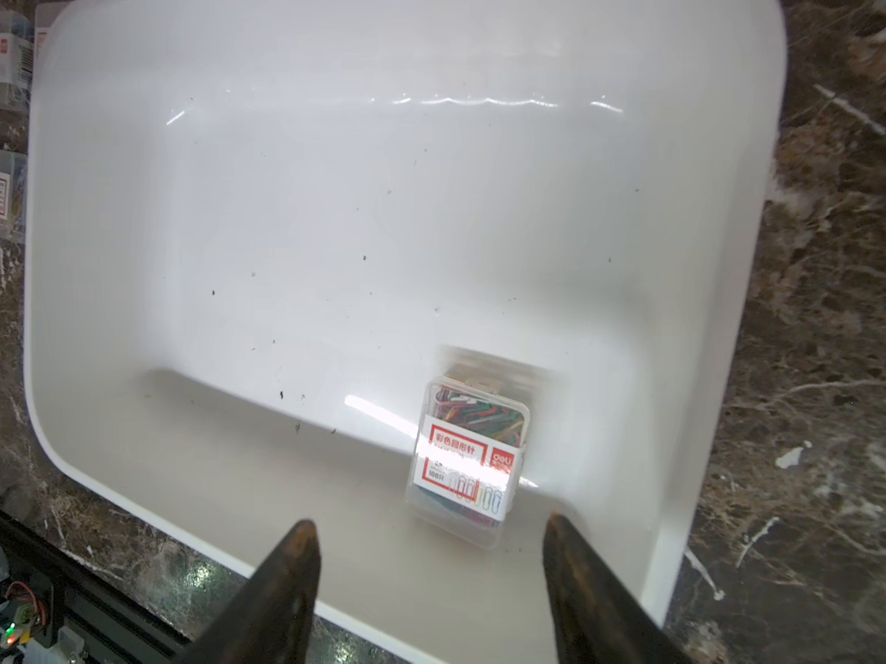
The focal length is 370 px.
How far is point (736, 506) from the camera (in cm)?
16.7
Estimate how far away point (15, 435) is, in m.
0.376
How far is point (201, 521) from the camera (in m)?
0.193
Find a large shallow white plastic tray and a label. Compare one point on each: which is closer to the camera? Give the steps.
Large shallow white plastic tray: at (333, 192), depth ≈ 21.9 cm
Label: at (462, 468), depth ≈ 17.9 cm
Depths: 17.9 < 21.9
Answer: label
